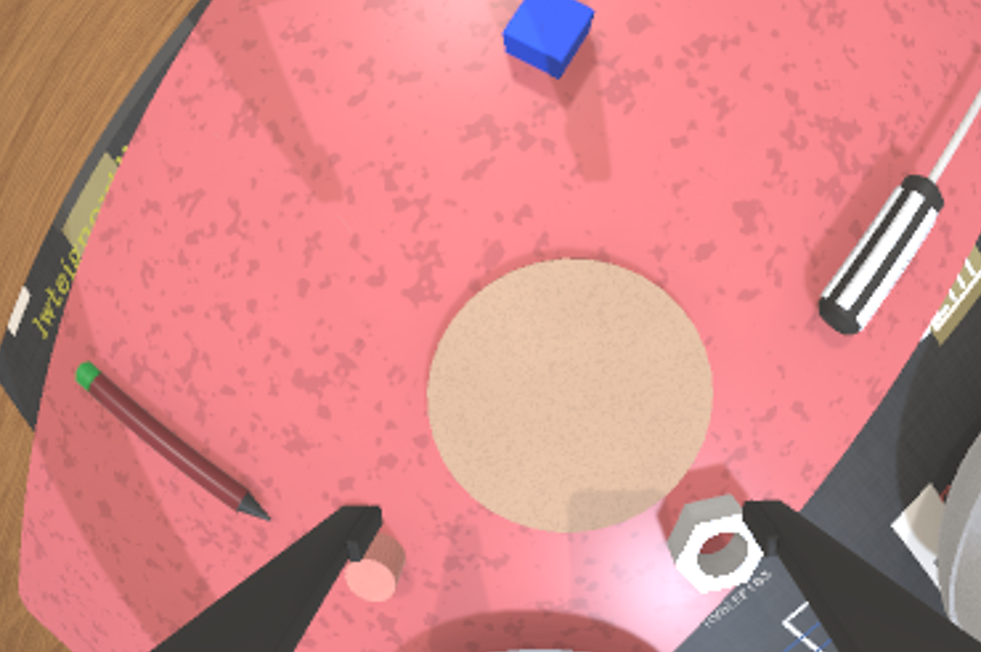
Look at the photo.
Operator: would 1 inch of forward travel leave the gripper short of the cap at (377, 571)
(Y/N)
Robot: Y
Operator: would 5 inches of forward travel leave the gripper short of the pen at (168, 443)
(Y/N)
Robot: N
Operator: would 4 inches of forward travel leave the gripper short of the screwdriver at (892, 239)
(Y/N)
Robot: N
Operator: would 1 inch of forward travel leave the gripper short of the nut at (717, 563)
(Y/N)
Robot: Y
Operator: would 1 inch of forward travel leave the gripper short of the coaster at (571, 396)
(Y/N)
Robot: Y
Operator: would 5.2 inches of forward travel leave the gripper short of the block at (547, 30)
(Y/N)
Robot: N
